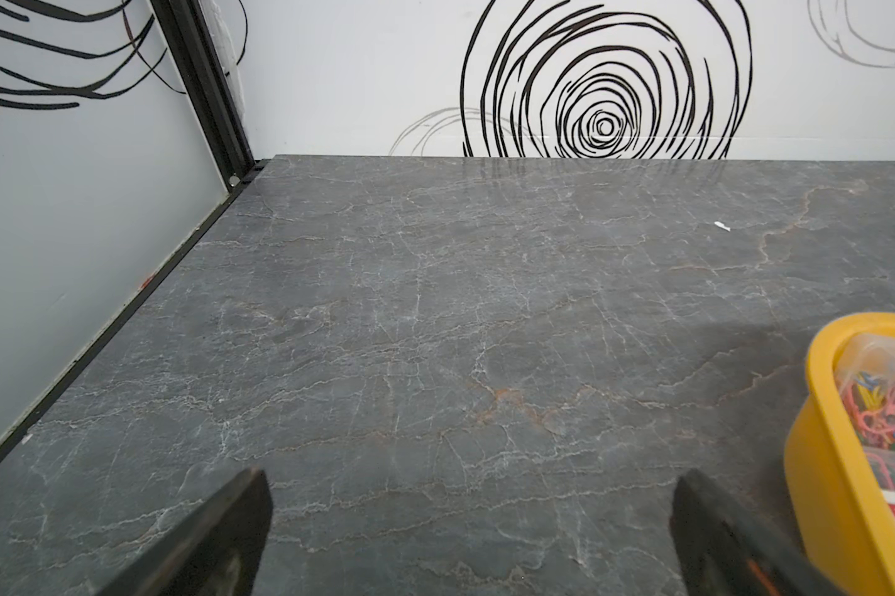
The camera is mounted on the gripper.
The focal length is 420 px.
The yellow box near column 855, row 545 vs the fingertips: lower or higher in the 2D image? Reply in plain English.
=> In the 2D image, the yellow box near column 855, row 545 appears lower than the fingertips.
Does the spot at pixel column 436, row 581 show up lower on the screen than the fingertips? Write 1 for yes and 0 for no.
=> 1.
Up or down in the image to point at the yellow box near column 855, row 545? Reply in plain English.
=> Seen from the hand camera, aiming at the yellow box calls for a shift down.
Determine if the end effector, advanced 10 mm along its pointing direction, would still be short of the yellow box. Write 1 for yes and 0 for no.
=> 1
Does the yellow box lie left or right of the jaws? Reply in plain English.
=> The lateral correction needed for the yellow box is to the right.
